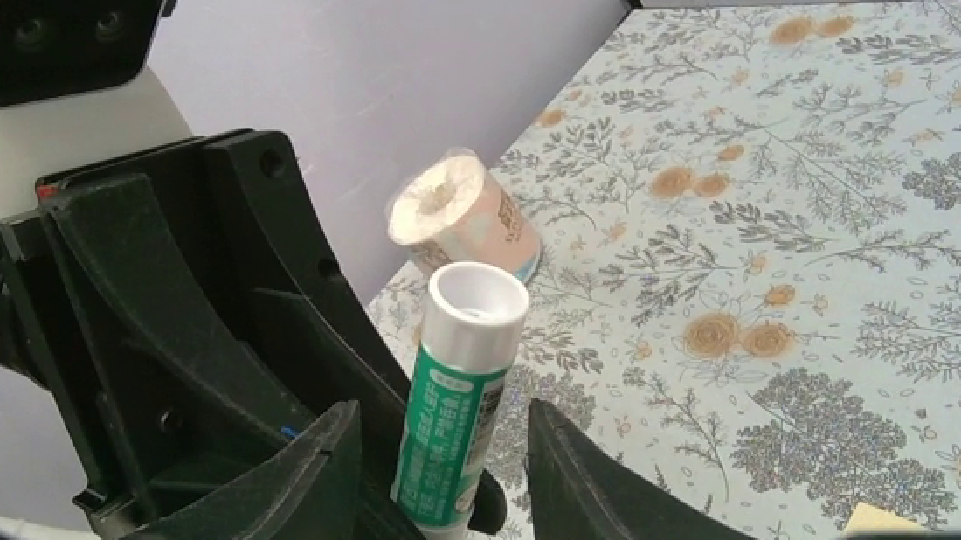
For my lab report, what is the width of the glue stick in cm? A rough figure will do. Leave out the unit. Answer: 2
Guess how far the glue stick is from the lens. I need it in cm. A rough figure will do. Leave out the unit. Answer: 13
